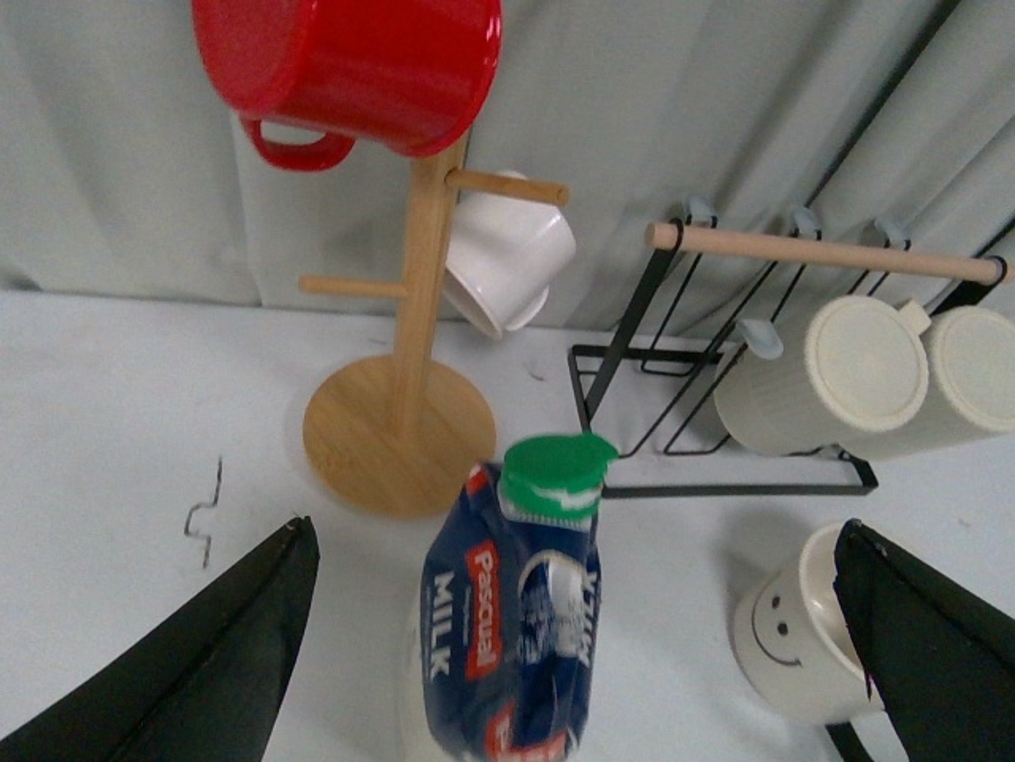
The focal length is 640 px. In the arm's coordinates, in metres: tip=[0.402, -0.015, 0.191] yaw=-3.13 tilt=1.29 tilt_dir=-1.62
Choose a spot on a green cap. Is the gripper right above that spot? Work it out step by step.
Green cap: at (555, 472)
Going straight down, the gripper lands: below the image
Error right in the image ≈ 0.018 m
Error up in the image ≈ 0.054 m
Image right, in the arm's axes = (cos(yaw), sin(yaw)) = (cos(-3.13), sin(-3.13)) = (-1.000, -0.012)
Image up, in the arm's axes = (-sin(yaw), cos(yaw)) = (0.012, -1.000)
Move = error right · image right + error up · image up = 0.018 · (-1.000, -0.012) + 0.054 · (0.012, -1.000) = (-0.017, -0.054) m
Goal = tip + move = (0.402, -0.015) + (-0.017, -0.054) = (0.385, -0.069) m
Length of the move = √((-0.017)² + (-0.054)²) = 0.057 m
Lined up (within 0.02 m)? 0.057 ≥ 0.02, so no
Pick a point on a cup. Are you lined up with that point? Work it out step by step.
Cup: at (397, 72)
Going straight down, the gripper lands: below the image
Error right in the image ≈ -0.046 m
Error up in the image ≈ 0.144 m
Image right, in the arm's axes = (cos(yaw), sin(yaw)) = (cos(-3.13), sin(-3.13)) = (-1.000, -0.012)
Image up, in the arm's axes = (-sin(yaw), cos(yaw)) = (0.012, -1.000)
Move = error right · image right + error up · image up = -0.046 · (-1.000, -0.012) + 0.144 · (0.012, -1.000) = (0.048, -0.143) m
Goal = tip + move = (0.402, -0.015) + (0.048, -0.143) = (0.450, -0.158) m
Length of the move = √(0.048² + (-0.143)²) = 0.151 m
Lined up (within 0.02 m)? 0.151 ≥ 0.02, so no
